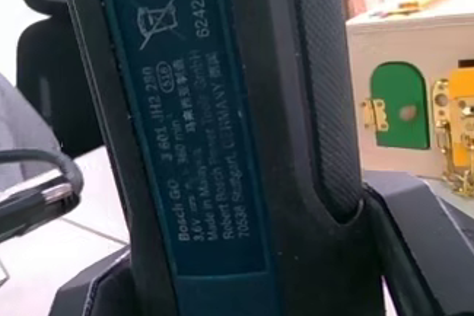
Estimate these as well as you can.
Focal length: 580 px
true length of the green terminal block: 0.06 m
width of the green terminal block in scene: 0.04 m
